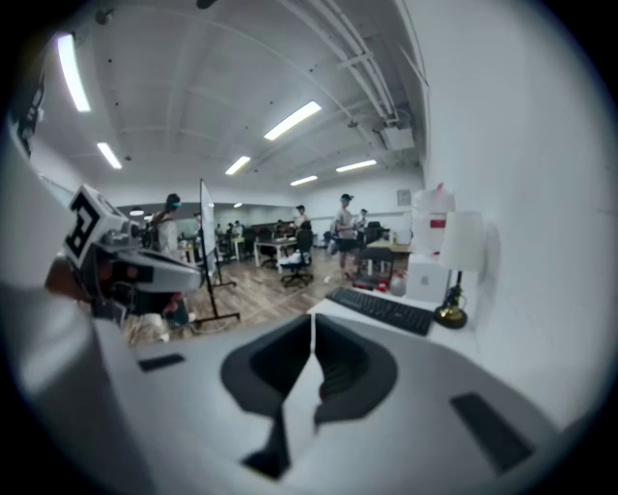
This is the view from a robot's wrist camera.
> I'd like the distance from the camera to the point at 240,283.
It's 2.717 m away.
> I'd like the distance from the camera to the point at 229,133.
It's 2.802 m away.
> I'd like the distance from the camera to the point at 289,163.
It's 4.826 m away.
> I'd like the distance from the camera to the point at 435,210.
It's 0.779 m away.
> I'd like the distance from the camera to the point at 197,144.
It's 2.841 m away.
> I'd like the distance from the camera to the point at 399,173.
It's 4.434 m away.
